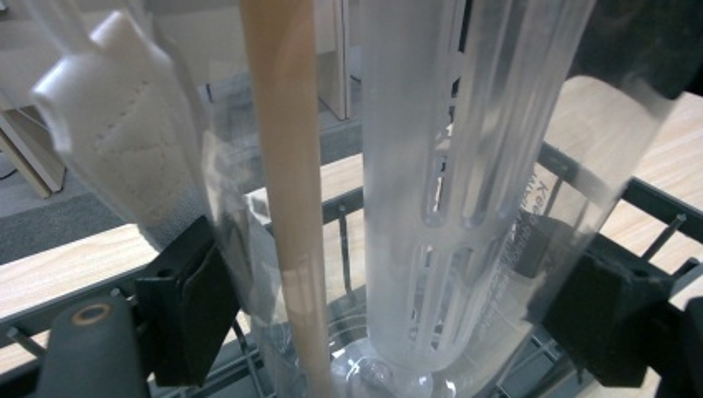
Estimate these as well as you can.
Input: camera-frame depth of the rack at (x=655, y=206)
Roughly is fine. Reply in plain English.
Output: The depth is 133 mm.
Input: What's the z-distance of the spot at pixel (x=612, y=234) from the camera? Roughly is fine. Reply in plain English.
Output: 261 mm from the camera.
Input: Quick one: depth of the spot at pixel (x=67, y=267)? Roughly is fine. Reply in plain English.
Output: 252 mm, roughly.
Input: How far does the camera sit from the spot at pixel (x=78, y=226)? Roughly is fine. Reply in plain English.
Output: Somewhere near 1157 mm.
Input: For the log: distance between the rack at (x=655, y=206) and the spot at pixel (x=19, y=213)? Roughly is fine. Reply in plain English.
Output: About 1642 mm, straight-line.
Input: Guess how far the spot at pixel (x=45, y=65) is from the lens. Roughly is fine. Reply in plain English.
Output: Around 1115 mm.
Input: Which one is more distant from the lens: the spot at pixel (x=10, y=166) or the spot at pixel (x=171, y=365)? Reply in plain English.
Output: The spot at pixel (x=10, y=166) lies farther out.
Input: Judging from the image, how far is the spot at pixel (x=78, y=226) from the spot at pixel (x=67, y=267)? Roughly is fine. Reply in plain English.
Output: Straight line: 1135 mm.
